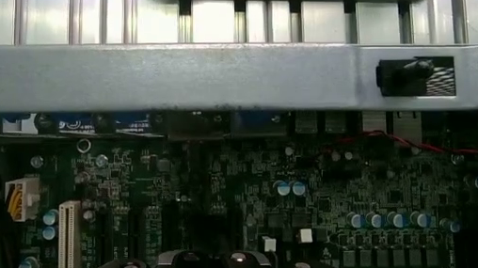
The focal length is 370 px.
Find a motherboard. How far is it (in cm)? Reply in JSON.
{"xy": [365, 206], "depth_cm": 23.4}
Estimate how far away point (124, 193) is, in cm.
23.5
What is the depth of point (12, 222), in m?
0.198
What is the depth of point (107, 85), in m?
0.089
